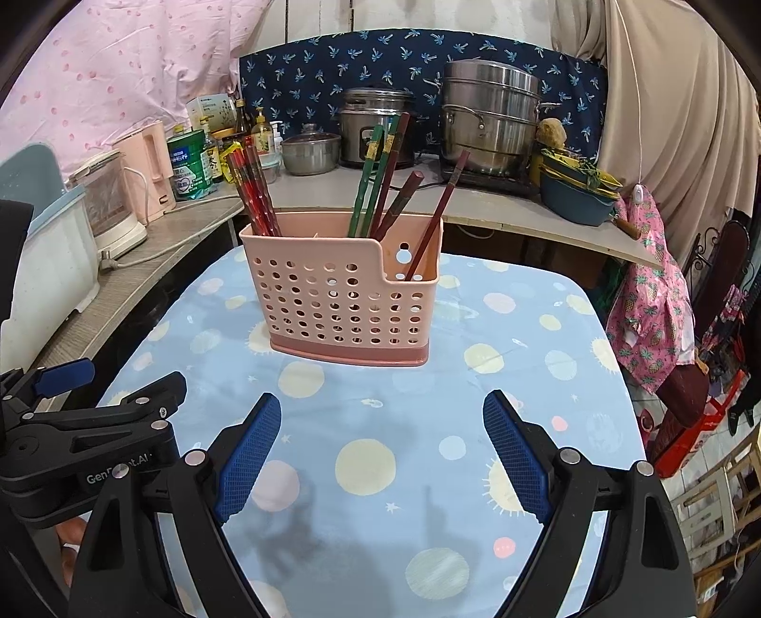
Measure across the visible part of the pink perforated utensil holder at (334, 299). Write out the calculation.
Real span ≈ 15.9 cm
Edge pixels: (336, 361), (342, 211)
Apparent span = √((342 − 336)² + (361 − 211)²) = 150 px
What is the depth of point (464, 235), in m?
0.671
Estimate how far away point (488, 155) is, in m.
0.642
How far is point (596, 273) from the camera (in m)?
0.689
